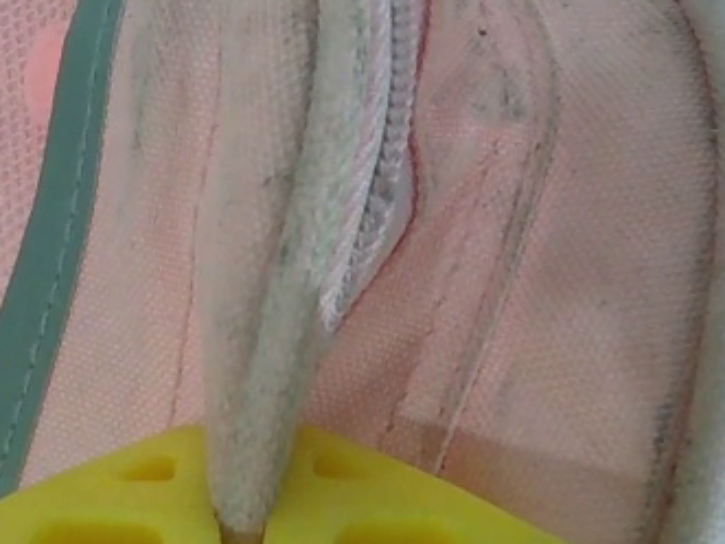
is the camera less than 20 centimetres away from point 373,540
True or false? True.
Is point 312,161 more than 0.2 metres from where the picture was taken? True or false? False.
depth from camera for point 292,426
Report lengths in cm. About 7.5 centimetres.
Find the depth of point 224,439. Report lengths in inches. About 2.9 inches.
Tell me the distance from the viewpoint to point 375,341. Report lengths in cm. About 10.1 centimetres.
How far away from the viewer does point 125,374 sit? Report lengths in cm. About 10.3 centimetres.
